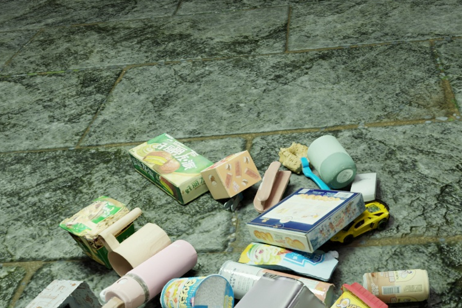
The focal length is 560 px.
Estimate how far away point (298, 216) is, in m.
1.14
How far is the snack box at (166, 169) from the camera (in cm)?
139.6
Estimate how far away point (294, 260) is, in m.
1.09
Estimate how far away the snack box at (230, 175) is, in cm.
130.1
